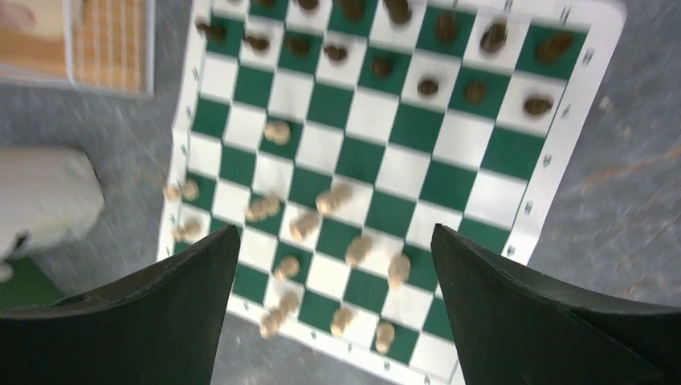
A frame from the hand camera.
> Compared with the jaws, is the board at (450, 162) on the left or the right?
right
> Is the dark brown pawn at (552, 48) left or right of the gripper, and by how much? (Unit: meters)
right 0.15
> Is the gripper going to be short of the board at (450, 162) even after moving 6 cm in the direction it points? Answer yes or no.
Yes.
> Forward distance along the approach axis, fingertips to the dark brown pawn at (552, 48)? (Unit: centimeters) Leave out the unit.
14
